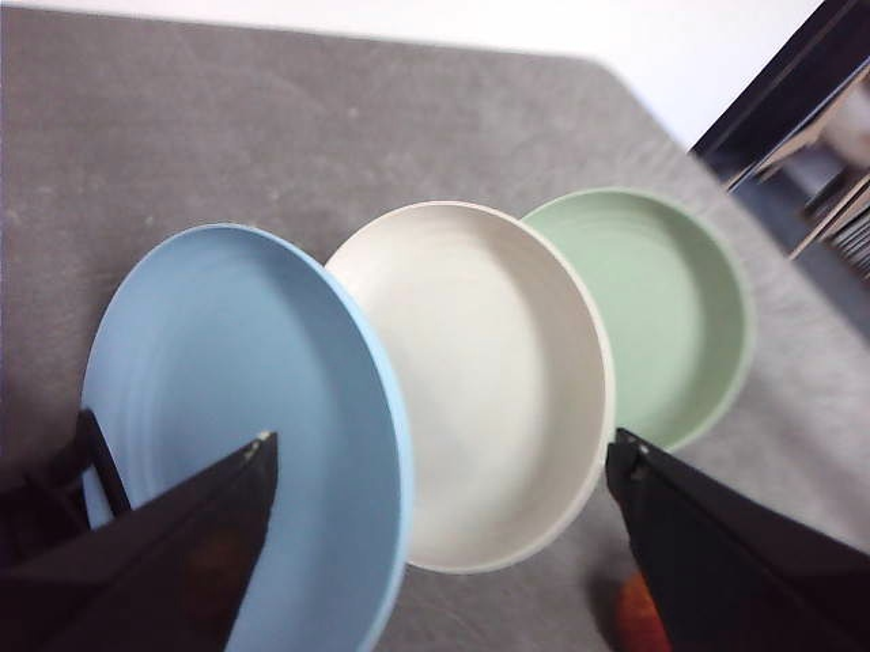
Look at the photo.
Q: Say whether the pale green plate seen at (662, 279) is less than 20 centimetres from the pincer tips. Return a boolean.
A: false
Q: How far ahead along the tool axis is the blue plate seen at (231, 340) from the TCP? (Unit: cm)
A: Around 15.6 centimetres forward.
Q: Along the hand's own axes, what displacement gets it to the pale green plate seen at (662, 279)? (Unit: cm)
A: Go 15.7 centimetres right, 5.3 centimetres down and 31.7 centimetres forward.
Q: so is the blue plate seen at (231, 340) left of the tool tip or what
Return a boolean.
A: true
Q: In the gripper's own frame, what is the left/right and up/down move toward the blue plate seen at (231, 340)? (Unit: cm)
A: The sideways and vertical offset from the gripper's axis to the blue plate seen at (231, 340) is 10.1 centimetres left and 3.6 centimetres down.
